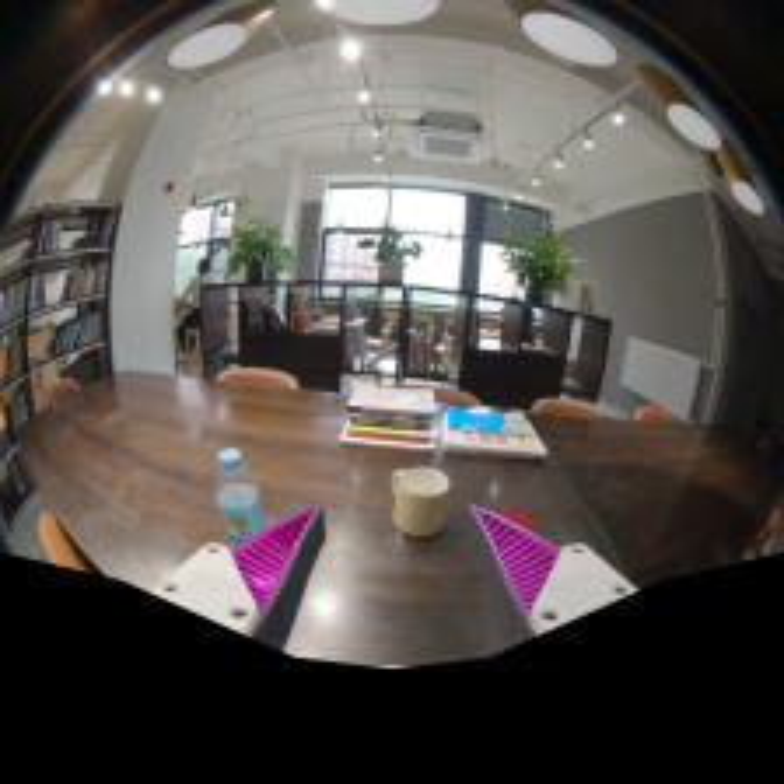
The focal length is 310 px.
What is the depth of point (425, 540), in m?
0.46
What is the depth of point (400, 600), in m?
0.34
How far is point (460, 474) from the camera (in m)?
0.66
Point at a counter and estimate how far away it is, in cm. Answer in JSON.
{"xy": [159, 439], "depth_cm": 64.2}
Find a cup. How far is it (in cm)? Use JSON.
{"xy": [421, 502], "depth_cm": 44.1}
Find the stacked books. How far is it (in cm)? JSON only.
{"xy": [442, 428], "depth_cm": 83.0}
